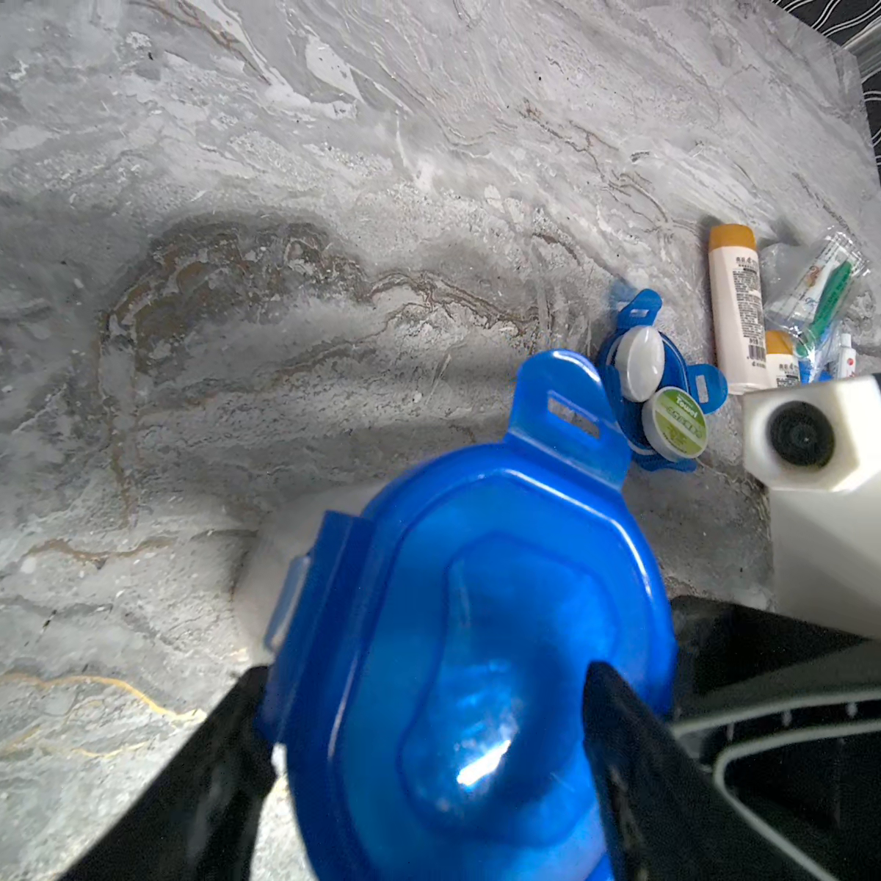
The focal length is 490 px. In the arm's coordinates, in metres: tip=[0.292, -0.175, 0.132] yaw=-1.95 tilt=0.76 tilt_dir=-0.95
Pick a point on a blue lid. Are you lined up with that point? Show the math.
Blue lid: at (384, 653)
Spot straight below the gripper: (430, 695)
Gap right in the picture: about -0.013 m
Gap up in the picture: about 0.012 m
Picture right, in the arm's axes = (cos(yaw), sin(yaw)) = (cos(-1.95), sin(-1.95)) = (-0.370, -0.929)
Picture up, in the arm's axes = (-sin(yaw), cos(yaw)) = (0.929, -0.370)
Move = gap right * picture right + gap up * picture up = -0.013 * (-0.370, -0.929) + 0.012 * (0.929, -0.370) = (0.016, 0.008) m
New position = tip + move = (0.292, -0.175) + (0.016, 0.008) = (0.308, -0.167) m
Length of the move = sqrt(0.016^2 + 0.008^2) = 0.018 m
Lined up (within 0.02 m)? 0.018 < 0.02, so yes
